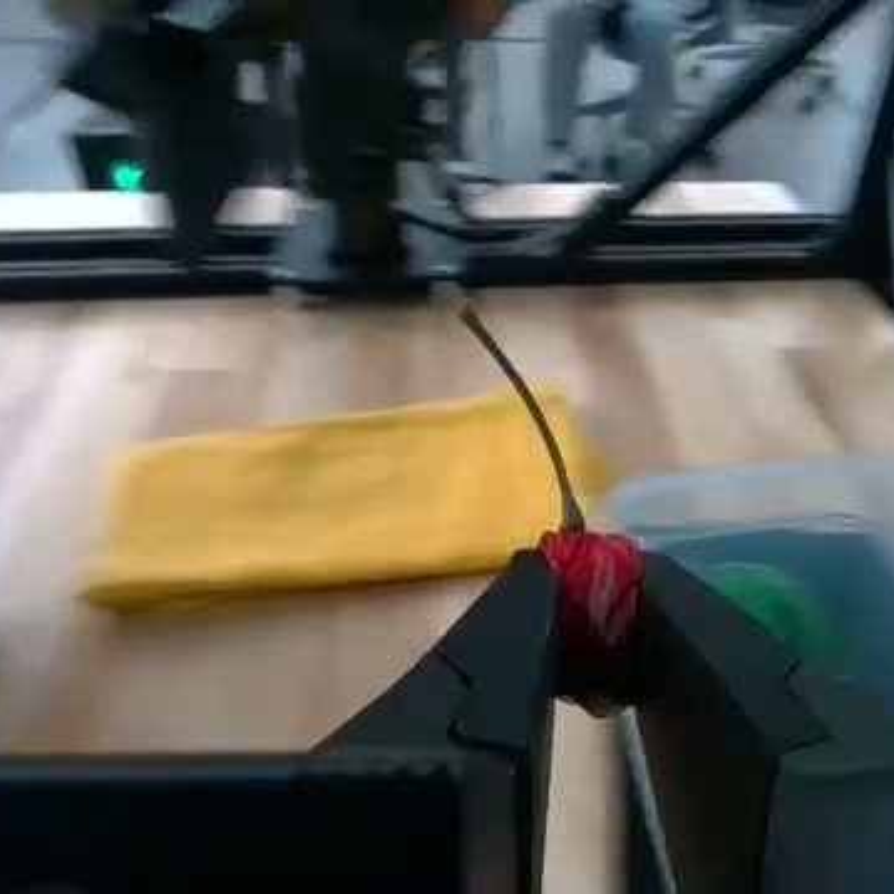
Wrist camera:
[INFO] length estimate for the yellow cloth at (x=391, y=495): 0.21m.
